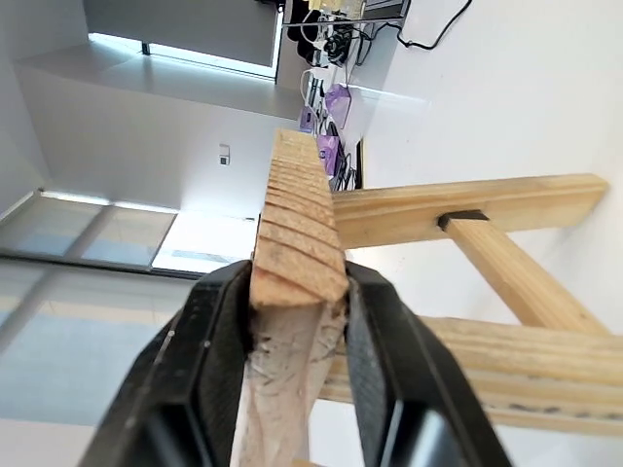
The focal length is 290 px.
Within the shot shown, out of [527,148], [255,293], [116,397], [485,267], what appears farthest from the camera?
[527,148]

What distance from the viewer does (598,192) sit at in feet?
0.666

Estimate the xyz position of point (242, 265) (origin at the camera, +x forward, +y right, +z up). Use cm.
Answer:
(8.8, -1.8, -0.5)

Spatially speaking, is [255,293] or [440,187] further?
[440,187]

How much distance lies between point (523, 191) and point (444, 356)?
18.7cm

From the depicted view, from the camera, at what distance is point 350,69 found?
92.3 centimetres

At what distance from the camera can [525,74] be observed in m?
0.286

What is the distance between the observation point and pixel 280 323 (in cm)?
7.9

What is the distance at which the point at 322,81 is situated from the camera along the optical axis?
1.118m

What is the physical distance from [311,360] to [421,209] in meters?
0.131

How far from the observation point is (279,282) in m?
0.081

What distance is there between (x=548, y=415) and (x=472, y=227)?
0.106 m

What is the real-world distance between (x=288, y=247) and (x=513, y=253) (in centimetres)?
13.5

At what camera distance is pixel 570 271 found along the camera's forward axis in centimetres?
22.1

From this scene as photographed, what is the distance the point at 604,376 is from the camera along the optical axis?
9.6 centimetres

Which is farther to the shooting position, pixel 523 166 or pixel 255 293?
pixel 523 166

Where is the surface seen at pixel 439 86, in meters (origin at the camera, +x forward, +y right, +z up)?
(0.431, 0.197, 0.239)

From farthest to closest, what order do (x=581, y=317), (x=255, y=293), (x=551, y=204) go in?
1. (x=551, y=204)
2. (x=581, y=317)
3. (x=255, y=293)

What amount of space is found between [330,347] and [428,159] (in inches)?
16.56

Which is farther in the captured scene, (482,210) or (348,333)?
(482,210)

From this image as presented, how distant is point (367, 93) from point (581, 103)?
0.593 metres

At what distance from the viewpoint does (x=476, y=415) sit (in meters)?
0.050

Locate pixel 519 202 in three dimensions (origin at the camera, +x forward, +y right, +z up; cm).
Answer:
(19.5, 14.2, 3.1)
